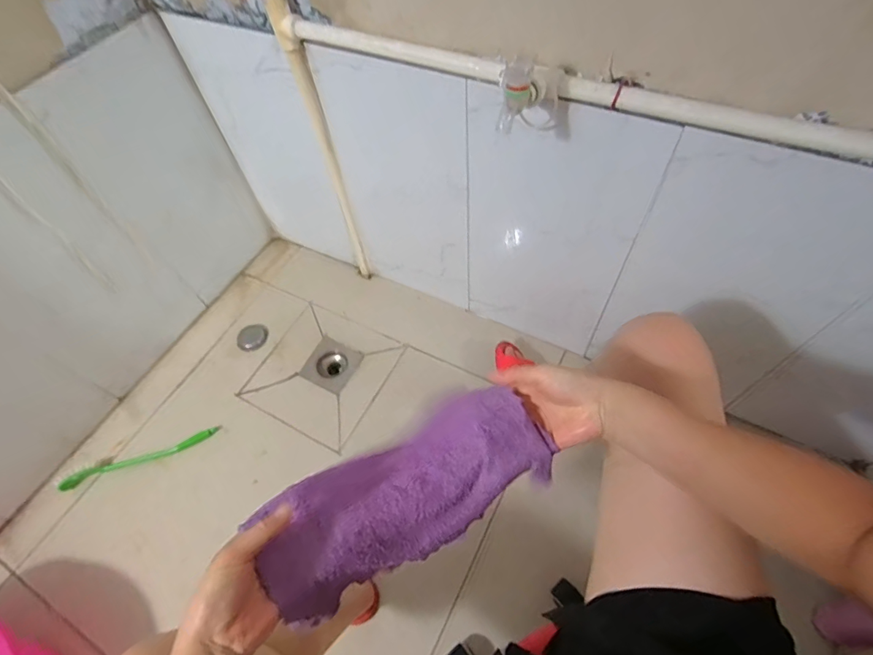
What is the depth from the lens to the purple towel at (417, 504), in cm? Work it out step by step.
Edge pixels: (260, 581), (532, 417)
Physical size parallel to the image plane ≈ 33.3 cm
Apparent size = √((532 − 260)² + (581 − 417)²) = 318 px
Focal length ≈ 450 px
Distance from the camera = focal length × physical size ÷ apparent size = 450 × 33.3 ÷ 318 = 47.1 cm
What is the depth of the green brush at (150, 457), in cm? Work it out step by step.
Edge pixels: (57, 486), (218, 430)
Physical size parallel to the image plane ≈ 38.8 cm
Apparent size = √((218 − 57)² + (486 − 430)²) = 170 px
Distance from the camera = focal length × physical size ÷ apparent size = 450 × 38.8 ÷ 170 = 102.7 cm
